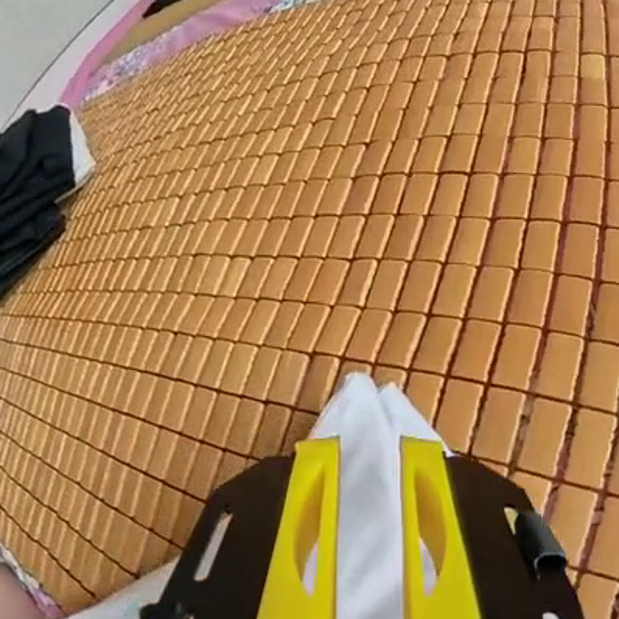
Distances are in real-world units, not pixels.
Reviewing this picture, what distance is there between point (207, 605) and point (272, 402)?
8.09 inches

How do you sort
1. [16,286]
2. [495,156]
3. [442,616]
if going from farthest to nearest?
1. [16,286]
2. [495,156]
3. [442,616]

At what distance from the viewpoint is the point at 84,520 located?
1.027 feet

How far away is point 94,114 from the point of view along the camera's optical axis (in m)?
0.824

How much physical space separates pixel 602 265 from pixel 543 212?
1.97 inches

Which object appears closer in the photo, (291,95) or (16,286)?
(291,95)

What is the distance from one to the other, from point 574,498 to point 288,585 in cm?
15.8

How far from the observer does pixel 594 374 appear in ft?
0.591

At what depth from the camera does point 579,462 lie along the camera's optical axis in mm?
164

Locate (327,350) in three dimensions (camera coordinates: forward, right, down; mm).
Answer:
(265, 11, 25)

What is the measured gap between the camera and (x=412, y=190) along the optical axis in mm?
295

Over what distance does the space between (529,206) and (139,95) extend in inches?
27.66

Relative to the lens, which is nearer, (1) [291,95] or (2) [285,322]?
(2) [285,322]

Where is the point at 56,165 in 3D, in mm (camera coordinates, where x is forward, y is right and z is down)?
(531, -330, -206)

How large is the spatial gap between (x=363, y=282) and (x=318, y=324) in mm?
39

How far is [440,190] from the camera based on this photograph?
0.283 metres

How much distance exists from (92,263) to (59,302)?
64 mm

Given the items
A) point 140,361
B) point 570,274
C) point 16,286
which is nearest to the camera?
point 570,274

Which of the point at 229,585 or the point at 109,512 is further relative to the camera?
the point at 109,512

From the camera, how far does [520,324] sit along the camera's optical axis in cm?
21.2

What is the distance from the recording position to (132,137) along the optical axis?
2.000ft

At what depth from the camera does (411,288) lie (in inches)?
10.10

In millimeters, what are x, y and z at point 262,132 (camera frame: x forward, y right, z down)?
(428, -49, -176)
